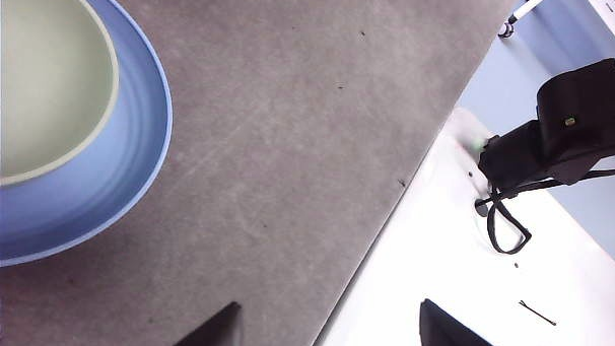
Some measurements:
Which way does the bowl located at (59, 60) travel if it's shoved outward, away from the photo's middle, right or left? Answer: left
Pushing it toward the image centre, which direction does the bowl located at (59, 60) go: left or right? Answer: right
